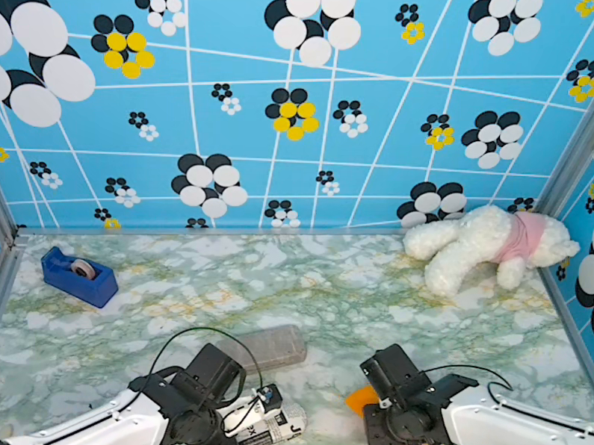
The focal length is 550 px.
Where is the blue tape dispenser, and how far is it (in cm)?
(93, 284), 106.4 cm
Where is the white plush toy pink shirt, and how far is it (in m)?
(513, 240), 1.078 m
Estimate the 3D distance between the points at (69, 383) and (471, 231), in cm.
82.9
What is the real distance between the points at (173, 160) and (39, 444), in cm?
76.5
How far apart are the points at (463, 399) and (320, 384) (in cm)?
38.1
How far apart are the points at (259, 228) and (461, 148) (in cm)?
45.5
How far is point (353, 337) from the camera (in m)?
1.06
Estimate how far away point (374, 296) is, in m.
1.12
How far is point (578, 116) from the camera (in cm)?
104.1
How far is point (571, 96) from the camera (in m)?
1.01
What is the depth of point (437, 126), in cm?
107.0
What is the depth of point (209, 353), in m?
0.70
